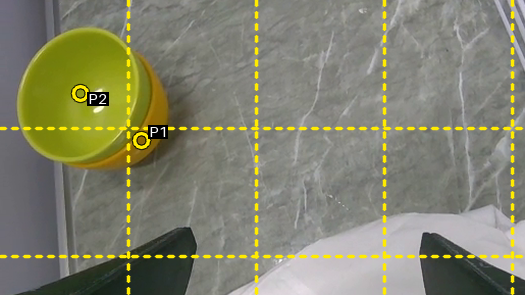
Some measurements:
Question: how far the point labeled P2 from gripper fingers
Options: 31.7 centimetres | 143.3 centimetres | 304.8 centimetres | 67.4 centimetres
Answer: 31.7 centimetres

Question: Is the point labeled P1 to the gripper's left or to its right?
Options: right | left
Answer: left

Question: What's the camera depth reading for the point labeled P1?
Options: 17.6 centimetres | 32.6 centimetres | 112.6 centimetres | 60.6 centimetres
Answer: 32.6 centimetres

